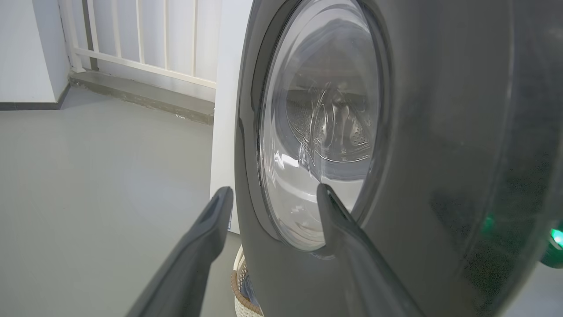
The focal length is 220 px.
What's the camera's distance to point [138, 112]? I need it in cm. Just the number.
126.9
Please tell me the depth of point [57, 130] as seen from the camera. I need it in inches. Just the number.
36.4
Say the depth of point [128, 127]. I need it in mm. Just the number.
1091
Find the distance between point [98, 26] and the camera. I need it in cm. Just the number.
127.4
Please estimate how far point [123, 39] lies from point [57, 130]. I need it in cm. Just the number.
70.5
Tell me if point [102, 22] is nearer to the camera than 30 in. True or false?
False.
